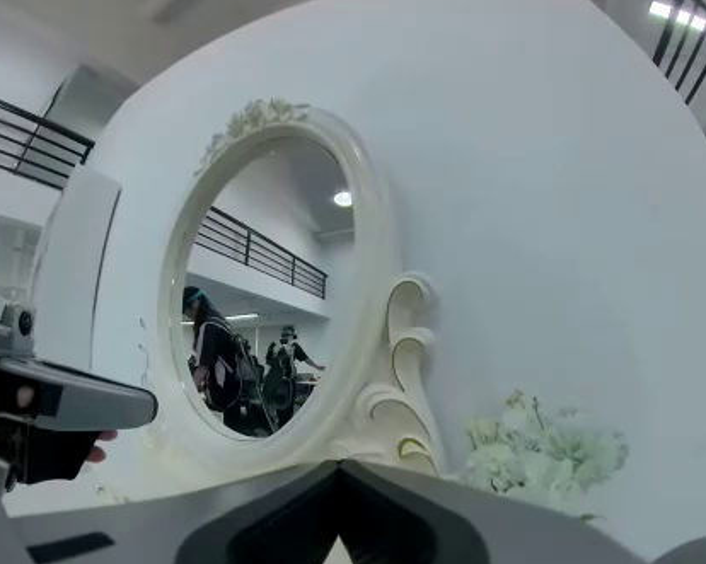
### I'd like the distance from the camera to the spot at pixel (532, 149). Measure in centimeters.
32.6 centimetres

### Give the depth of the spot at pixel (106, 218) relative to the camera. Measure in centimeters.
81.7 centimetres

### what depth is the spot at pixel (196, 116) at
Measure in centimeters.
70.4 centimetres

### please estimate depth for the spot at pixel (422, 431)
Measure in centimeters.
24.0 centimetres

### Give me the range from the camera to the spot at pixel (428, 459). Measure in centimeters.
22.6 centimetres

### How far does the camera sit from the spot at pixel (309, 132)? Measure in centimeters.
42.5 centimetres

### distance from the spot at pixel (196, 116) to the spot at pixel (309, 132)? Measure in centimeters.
57.6 centimetres

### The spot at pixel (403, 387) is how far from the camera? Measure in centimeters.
26.2 centimetres

